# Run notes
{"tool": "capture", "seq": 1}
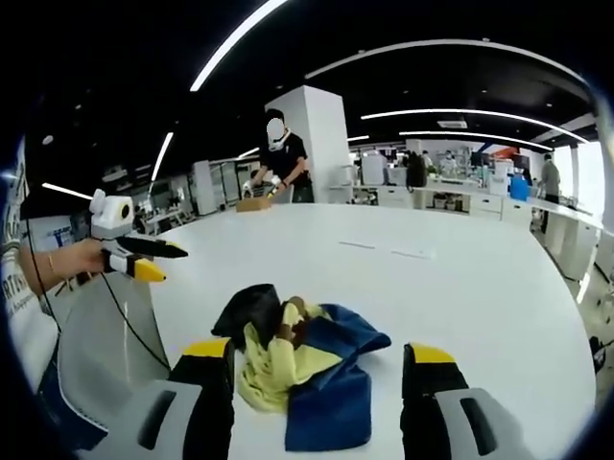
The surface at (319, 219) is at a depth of 3 ft.
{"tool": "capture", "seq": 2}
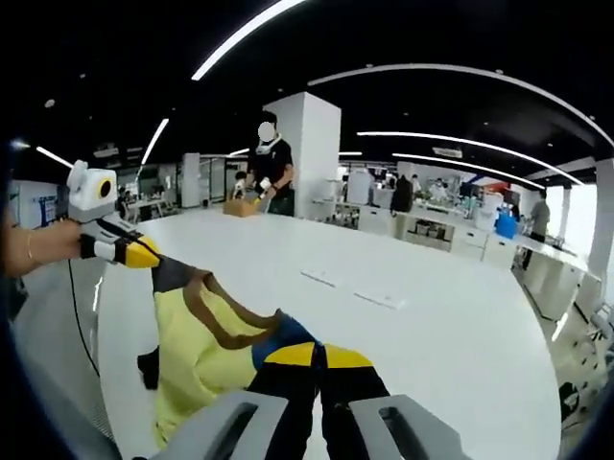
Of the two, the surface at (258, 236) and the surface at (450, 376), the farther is the surface at (258, 236).
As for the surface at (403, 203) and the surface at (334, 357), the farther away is the surface at (403, 203).
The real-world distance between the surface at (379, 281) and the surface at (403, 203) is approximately 6 ft.
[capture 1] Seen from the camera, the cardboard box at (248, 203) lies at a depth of 5 ft.
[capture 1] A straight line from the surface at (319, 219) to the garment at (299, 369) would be 3 ft long.
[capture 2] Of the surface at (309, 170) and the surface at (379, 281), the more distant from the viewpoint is the surface at (309, 170).
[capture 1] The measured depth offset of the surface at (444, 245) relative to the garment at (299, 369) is 1 ft.
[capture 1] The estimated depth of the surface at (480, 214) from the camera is 5 ft.
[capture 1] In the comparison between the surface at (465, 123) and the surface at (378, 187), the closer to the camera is the surface at (378, 187).
